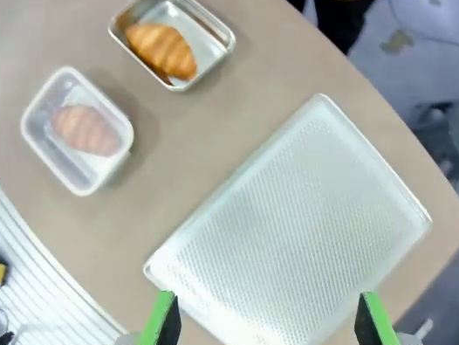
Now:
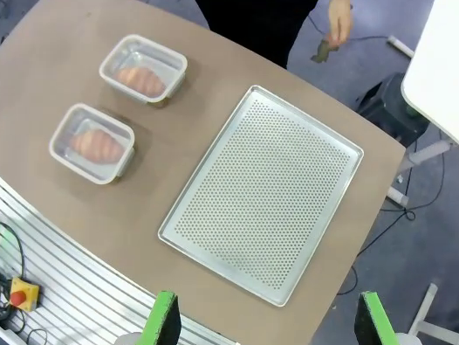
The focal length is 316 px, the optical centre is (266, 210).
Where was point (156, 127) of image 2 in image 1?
[170, 118]
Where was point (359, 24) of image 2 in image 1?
[438, 21]
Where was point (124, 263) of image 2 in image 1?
[98, 288]
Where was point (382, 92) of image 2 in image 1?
[451, 117]
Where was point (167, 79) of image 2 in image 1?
[202, 55]
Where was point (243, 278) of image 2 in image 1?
[240, 341]
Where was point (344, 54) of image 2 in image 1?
[417, 53]
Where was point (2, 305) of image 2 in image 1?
out of view
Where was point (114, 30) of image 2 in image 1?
out of view
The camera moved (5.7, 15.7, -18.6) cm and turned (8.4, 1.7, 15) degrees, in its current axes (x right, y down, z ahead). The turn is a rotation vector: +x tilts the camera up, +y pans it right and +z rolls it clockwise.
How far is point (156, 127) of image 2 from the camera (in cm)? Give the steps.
Match in image 1: (170, 118)
Lens distortion: too large to triangulate
Estimated depth ≈ 66.1 cm
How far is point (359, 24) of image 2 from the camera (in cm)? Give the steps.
Match in image 1: (438, 21)
Lens distortion: too large to triangulate
Estimated depth ≈ 178.4 cm
